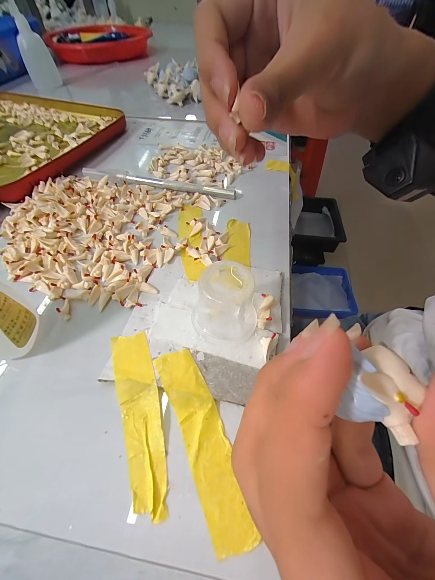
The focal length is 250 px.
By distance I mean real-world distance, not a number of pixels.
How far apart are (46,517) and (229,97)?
0.194 metres

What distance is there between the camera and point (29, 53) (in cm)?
37.8

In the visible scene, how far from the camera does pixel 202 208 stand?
223 mm

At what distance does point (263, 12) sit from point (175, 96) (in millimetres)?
279

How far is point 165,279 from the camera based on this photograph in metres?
0.173

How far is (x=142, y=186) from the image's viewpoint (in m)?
0.239

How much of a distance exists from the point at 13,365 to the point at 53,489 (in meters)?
0.069

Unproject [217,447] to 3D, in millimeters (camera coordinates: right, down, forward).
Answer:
(0, 73, 116)

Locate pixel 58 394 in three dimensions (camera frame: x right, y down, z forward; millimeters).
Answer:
(-83, 55, 131)

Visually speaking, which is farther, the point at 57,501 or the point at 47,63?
the point at 47,63

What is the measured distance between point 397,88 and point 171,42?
0.945 m

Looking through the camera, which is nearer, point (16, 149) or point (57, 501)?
point (57, 501)

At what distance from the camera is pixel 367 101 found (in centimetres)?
14.2

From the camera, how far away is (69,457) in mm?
114

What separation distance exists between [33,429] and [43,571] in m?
0.053

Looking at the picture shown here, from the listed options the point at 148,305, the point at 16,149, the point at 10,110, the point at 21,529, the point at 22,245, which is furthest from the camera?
the point at 10,110

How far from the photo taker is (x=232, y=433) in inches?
4.69

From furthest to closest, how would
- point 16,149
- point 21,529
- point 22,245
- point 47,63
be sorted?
point 47,63, point 16,149, point 22,245, point 21,529

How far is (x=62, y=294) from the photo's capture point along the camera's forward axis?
164mm

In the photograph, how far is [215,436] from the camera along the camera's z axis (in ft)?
0.389

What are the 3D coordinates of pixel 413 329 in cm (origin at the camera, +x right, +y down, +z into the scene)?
(23.1, 4.6, 29.5)

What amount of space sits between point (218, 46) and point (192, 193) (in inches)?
5.04

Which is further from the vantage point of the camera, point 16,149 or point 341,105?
point 16,149
